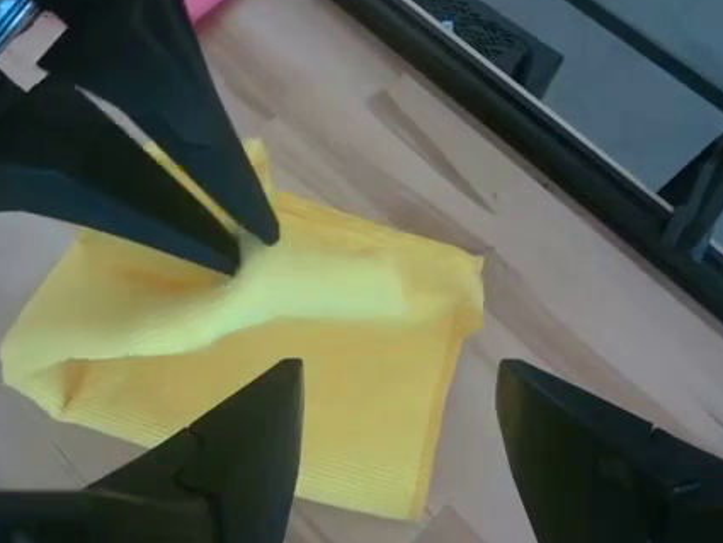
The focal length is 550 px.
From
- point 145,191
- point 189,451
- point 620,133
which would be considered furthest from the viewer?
point 620,133

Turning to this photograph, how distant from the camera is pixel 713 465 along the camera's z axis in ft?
0.211

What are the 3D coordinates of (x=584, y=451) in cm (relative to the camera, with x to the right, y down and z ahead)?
(3.0, 2.4, 7.3)

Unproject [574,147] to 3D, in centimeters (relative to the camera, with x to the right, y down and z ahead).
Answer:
(12.4, -7.2, 32.6)

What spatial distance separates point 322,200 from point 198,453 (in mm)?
252

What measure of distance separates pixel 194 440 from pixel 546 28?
180.7 cm

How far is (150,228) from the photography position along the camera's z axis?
0.470 feet

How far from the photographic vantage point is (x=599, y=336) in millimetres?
295

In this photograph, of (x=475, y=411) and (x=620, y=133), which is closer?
(x=475, y=411)

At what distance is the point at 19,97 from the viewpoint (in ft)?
0.436

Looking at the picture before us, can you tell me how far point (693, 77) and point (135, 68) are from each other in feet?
6.112

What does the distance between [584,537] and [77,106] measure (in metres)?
0.151

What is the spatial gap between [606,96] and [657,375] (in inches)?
56.94

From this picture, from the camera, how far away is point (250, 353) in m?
0.260

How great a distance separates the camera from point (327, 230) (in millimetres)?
290

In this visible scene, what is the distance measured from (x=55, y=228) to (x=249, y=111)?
12.7 cm

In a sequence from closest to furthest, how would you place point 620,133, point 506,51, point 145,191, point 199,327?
point 145,191 → point 199,327 → point 506,51 → point 620,133

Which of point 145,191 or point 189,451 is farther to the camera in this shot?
point 145,191

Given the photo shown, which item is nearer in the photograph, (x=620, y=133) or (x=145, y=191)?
(x=145, y=191)

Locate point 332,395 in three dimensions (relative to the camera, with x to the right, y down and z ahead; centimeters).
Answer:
(-1.4, 5.8, 25.4)

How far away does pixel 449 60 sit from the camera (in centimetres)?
34.6

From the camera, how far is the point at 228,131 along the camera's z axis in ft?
0.456

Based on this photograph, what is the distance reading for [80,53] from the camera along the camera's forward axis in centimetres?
11.0
